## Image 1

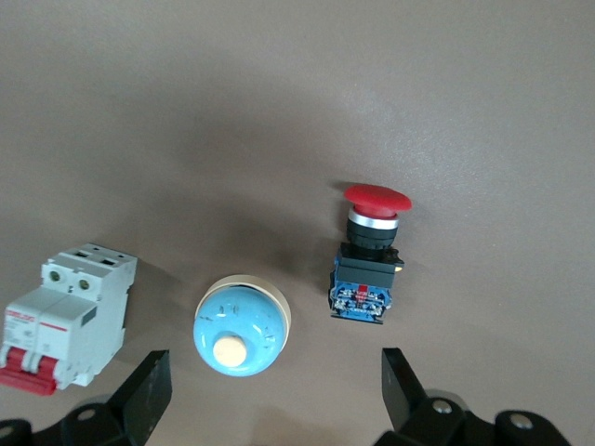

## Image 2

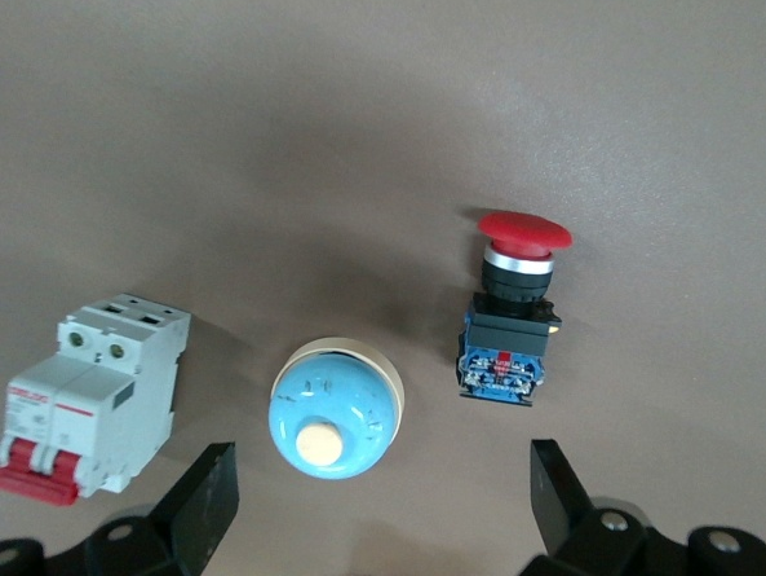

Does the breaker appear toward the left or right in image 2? left
